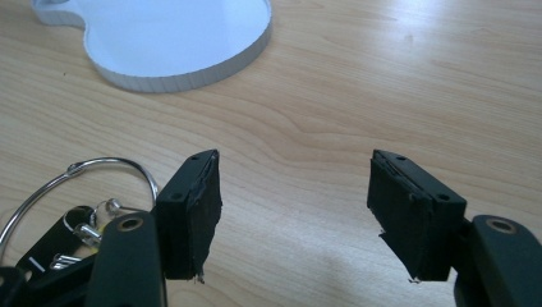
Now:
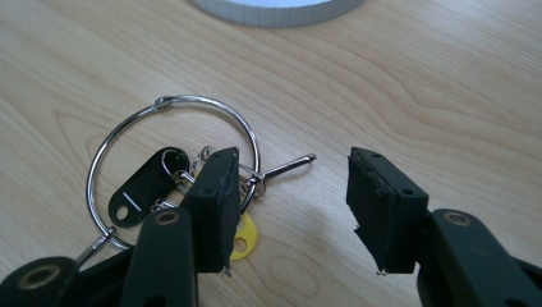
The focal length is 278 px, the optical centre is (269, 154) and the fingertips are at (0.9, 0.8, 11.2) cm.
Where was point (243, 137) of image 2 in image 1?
[149, 186]
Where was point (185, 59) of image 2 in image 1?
[101, 129]
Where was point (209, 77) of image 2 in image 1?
[121, 140]
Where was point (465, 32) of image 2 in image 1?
[339, 70]
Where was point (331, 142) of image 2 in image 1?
[228, 177]
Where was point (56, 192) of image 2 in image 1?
out of view
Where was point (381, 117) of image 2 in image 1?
[271, 148]
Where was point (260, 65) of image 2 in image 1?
[166, 124]
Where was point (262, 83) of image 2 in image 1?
[168, 138]
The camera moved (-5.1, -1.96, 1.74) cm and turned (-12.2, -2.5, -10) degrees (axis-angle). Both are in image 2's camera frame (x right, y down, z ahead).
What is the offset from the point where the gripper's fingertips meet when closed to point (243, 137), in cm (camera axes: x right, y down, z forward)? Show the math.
Same point in image 1: (149, 186)
Lens distortion: small
With the camera's turn undone = (149, 186) rotated by (12.2, 2.5, 10) degrees = (164, 107)
Shift in x = 164 - 243 = -79 px
Pixels from centre = 164 - 269 = -105 px
Depth = (focal length × move right - pixels from centre × move ahead) / shift = (278 × (-5.1) - (-105) × 1.74) / (-79) = (-1417.8 - (-182.7)) / (-79) = -1235.1 / (-79) = 15.6 cm
Right of the camera = (x - centre x) × depth / focal length = (243 - 269) × 15.6 / 278 = -1.5 cm
Down from the camera = (y - centre y) × depth / focal length = (137 - 154) × 15.6 / 278 = -1.0 cm
From the fingertips = (right, down, depth) - fingertips = (-1.5, -1.0, 15.6) - (0.9, 0.8, 11.2) = (-2.4, -1.8, 4.4) cm
Between the fingers? no
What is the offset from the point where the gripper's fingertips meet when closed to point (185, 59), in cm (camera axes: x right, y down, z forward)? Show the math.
Same point in image 1: (101, 129)
Lens distortion: small
With the camera's turn undone = (101, 129) rotated by (12.2, 2.5, 10) degrees = (121, 40)
Shift in x = 121 - 185 = -64 px
Pixels from centre = 121 - 269 = -148 px
Depth = (focal length × move right - pixels from centre × move ahead) / shift = (278 × (-5.1) - (-148) × 1.74) / (-64) = (-1417.8 - (-257.52)) / (-64) = -1160.28 / (-64) = 18.1 cm
Right of the camera = (x - centre x) × depth / focal length = (185 - 269) × 18.1 / 278 = -5.5 cm
Down from the camera = (y - centre y) × depth / focal length = (59 - 154) × 18.1 / 278 = -6.2 cm
From the fingertips = (right, down, depth) - fingertips = (-5.5, -6.2, 18.1) - (0.9, 0.8, 11.2) = (-6.4, -7.0, 6.9) cm
Between the fingers? no
